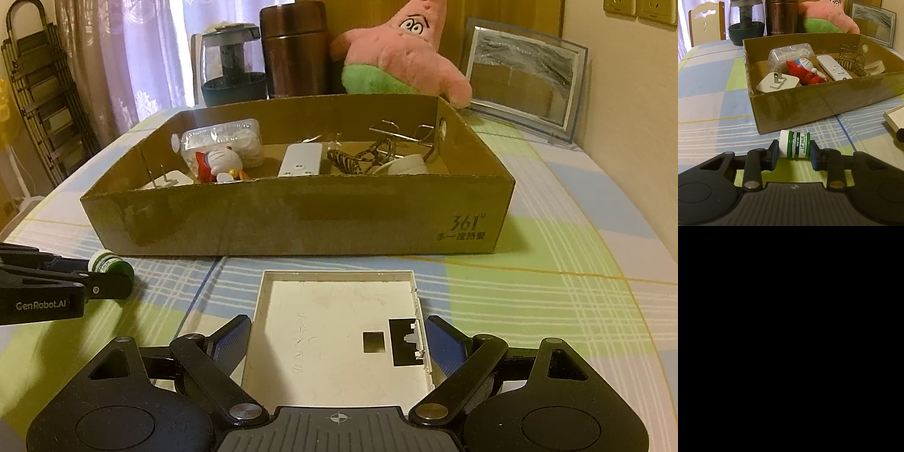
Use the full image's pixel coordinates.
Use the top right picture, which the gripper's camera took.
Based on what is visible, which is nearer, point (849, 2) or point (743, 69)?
point (743, 69)

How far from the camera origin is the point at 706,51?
1.290ft

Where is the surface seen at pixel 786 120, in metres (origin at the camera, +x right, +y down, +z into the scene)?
(-0.006, 0.009, 0.179)

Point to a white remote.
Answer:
(834, 67)

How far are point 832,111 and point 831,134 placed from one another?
33 millimetres

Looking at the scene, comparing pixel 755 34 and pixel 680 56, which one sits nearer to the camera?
pixel 755 34

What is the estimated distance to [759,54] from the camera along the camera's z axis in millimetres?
311

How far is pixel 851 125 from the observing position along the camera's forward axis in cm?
19.8

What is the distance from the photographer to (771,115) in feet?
0.543

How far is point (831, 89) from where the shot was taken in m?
0.166

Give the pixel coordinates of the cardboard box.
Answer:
(830, 102)

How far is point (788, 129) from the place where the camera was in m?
0.192

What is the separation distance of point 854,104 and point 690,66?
1.377 feet

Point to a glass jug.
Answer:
(746,23)

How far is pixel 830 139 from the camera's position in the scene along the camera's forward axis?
0.604 ft

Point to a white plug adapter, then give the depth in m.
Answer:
(777, 82), 0.209 m

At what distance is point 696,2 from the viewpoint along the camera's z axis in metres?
0.793

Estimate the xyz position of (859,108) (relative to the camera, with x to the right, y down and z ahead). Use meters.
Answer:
(0.113, -0.007, 0.222)

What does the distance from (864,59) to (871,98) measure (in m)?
0.216

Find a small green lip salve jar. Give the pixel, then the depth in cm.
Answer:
(795,147), 14.7 cm

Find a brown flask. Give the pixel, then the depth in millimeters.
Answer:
(782, 10), 357 millimeters

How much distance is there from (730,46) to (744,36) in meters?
0.061

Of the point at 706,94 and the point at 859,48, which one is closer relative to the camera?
the point at 706,94
